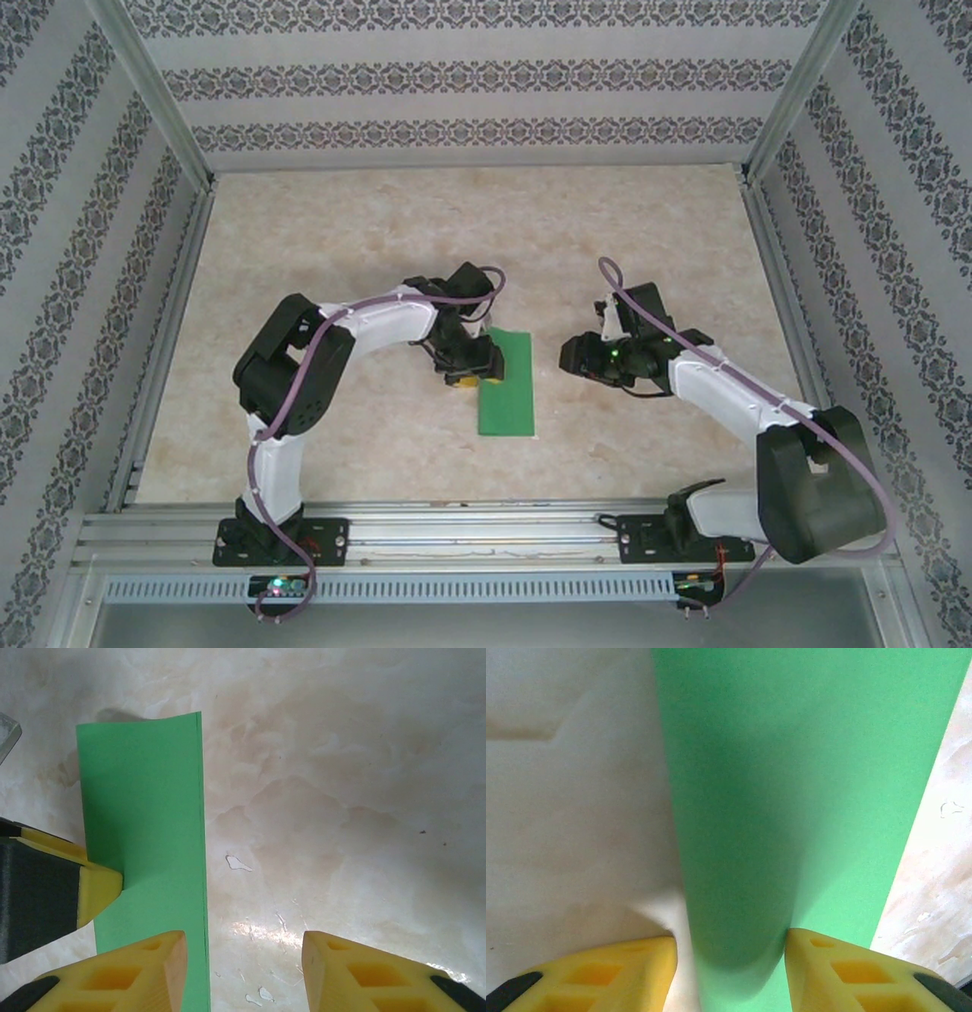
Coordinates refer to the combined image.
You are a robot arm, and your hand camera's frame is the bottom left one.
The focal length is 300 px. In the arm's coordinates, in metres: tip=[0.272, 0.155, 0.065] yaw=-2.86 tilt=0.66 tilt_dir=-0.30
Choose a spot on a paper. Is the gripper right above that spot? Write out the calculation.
Paper: at (144, 815)
Going straight down, the gripper lands at: (309, 897)
Gap right in the image ≈ -0.109 m
Gap up in the image ≈ 0.037 m
Image right, in the arm's axes = (cos(yaw), sin(yaw)) = (cos(-2.86), sin(-2.86)) = (-0.961, -0.278)
Image up, in the arm's axes = (-sin(yaw), cos(yaw)) = (0.278, -0.961)
Move = gap right × image right + gap up × image up = -0.109 × (-0.961, -0.278) + 0.037 × (0.278, -0.961) = (0.115, -0.005) m
Goal = tip + move = (0.272, 0.155) + (0.115, -0.005) = (0.387, 0.150) m
Length of the move = √(0.115² + (-0.005)²) = 0.115 m
Lined up (within 0.02 m)? 0.115 ≥ 0.02, so no
